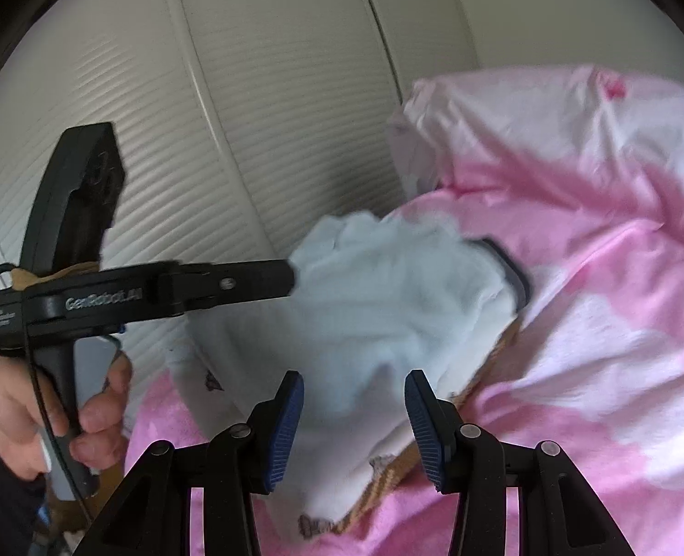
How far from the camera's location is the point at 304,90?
89.6 centimetres

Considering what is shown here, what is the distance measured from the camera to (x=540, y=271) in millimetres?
217

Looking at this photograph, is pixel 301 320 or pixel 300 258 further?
pixel 300 258

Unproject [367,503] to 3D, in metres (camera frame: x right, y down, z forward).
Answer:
(0.015, 0.140, 0.135)

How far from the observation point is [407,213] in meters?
0.39

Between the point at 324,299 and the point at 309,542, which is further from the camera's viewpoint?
the point at 324,299

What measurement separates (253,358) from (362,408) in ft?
0.25

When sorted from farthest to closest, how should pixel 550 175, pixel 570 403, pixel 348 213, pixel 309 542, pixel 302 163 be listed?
pixel 348 213 → pixel 302 163 → pixel 550 175 → pixel 570 403 → pixel 309 542

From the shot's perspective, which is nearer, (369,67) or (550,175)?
(550,175)

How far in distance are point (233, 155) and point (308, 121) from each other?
0.32m

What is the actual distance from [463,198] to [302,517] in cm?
40.5

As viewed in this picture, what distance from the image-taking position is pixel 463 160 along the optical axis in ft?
1.19

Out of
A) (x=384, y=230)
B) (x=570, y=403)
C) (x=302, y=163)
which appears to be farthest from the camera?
(x=302, y=163)

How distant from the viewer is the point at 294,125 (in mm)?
927

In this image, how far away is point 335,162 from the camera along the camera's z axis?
3.551 ft

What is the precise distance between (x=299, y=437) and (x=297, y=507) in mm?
41

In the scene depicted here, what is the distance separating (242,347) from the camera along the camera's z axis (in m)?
0.17

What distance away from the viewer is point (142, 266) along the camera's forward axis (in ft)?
0.27

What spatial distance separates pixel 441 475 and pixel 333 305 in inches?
5.43

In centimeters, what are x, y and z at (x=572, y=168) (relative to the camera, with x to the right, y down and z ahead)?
(27.8, -14.3, 24.0)

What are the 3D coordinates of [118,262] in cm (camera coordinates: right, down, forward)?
(-70.1, -6.5, 68.2)

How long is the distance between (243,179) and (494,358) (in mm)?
914

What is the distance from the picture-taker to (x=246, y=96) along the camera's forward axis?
0.78 metres
